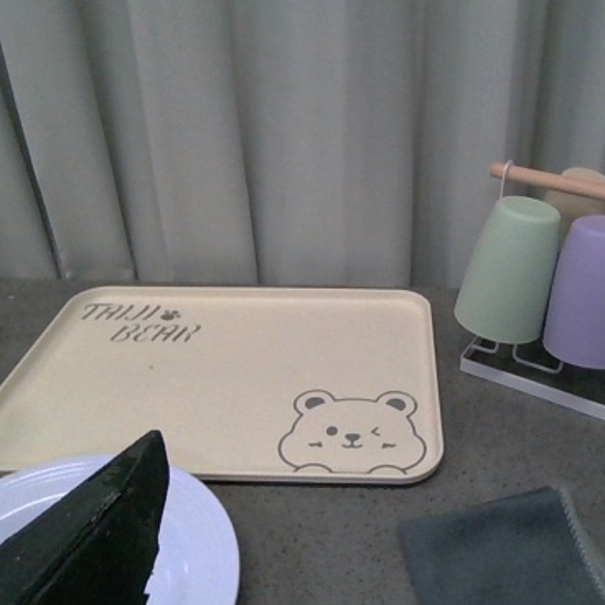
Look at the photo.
[INFO] the plate at (198, 548) horizontal side vs hand: left
[INFO] TCP vertical move in camera frame for the plate at (198, 548): down
[INFO] gripper approach distance the plate at (198, 548): 0.200 m
